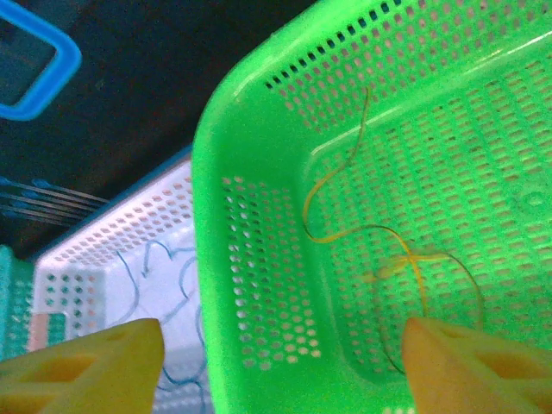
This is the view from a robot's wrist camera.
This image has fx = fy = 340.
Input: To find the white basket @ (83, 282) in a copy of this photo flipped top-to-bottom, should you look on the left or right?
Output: left
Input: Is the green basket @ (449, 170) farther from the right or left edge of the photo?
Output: left
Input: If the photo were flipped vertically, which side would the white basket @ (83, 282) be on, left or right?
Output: left
